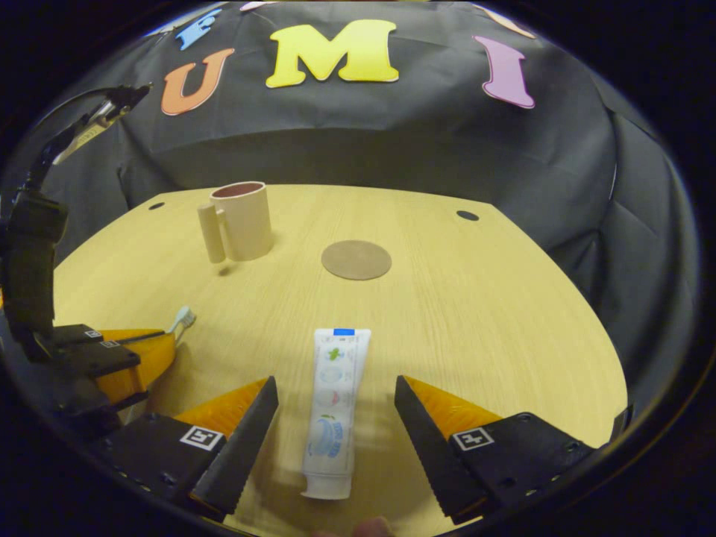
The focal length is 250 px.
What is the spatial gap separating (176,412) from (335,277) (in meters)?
0.225

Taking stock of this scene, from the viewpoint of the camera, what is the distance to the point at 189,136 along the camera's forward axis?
18.54 inches

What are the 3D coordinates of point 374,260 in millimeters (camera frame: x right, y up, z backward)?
(21, 11, -299)

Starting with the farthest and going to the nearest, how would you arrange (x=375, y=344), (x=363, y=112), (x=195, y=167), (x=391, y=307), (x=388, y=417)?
(x=195, y=167) > (x=363, y=112) > (x=391, y=307) > (x=375, y=344) > (x=388, y=417)

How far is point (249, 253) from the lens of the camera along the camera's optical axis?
0.910ft

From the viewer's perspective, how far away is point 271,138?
50.0 centimetres

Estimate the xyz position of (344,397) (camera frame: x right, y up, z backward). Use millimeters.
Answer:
(-8, -101, -144)

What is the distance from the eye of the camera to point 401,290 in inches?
10.02

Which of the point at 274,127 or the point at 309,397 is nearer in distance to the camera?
the point at 309,397

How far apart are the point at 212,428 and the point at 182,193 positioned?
0.764 meters

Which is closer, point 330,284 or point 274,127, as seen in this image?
point 330,284

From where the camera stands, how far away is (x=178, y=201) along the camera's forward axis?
1.623 ft

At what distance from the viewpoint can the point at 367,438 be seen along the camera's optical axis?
0.121 meters

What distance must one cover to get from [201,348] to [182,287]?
0.359 ft

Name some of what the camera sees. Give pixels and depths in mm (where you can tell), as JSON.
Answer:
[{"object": "white toothpaste tube", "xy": [332, 406], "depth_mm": 137}, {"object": "clamp", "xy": [30, 253]}]

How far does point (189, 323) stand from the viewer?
18.3 centimetres

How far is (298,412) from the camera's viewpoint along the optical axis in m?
0.134

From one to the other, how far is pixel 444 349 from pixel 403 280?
0.107 metres
